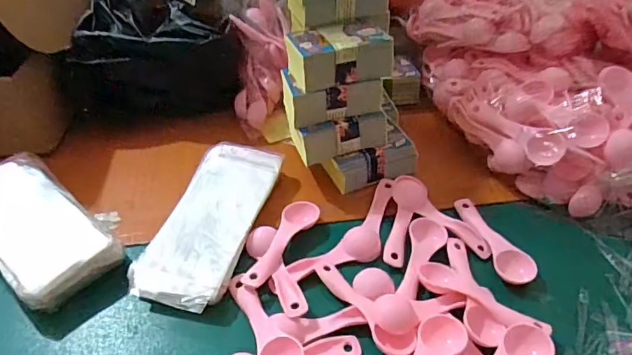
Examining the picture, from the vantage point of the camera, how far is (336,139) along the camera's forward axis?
508 millimetres

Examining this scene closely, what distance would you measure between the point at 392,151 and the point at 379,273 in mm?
150

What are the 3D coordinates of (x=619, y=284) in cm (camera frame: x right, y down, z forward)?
(27.2, 9.6, 44.2)

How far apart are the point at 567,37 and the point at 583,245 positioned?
0.248 metres

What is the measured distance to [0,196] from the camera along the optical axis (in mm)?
478

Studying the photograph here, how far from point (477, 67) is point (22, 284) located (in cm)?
52.1

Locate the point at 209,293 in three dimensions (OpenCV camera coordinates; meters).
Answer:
(-0.091, 0.099, 0.421)

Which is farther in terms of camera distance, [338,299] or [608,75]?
[608,75]

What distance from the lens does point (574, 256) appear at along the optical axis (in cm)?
46.6

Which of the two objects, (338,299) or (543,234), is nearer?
(338,299)

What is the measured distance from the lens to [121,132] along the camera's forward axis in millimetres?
614

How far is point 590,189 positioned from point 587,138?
0.177 feet

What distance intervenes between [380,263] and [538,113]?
0.220 meters

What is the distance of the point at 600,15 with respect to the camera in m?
0.555

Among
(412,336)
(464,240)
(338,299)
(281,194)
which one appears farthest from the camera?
(281,194)

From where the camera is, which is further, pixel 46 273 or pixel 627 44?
pixel 627 44

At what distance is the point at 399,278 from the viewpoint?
45.0 cm

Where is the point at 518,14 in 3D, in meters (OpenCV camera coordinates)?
(0.230, -0.185, 0.560)

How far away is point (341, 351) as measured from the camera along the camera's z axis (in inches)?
15.54

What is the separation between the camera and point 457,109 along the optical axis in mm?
570

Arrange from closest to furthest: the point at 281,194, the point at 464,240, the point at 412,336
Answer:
1. the point at 412,336
2. the point at 464,240
3. the point at 281,194

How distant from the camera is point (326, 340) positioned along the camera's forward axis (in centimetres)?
40.0

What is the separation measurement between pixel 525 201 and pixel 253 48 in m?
0.365
